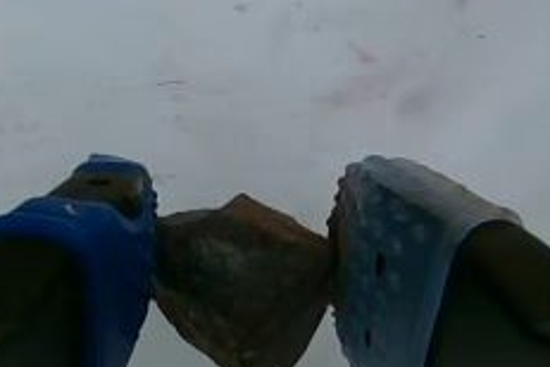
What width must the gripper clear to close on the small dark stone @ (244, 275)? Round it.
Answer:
Roughly 0.03 m.
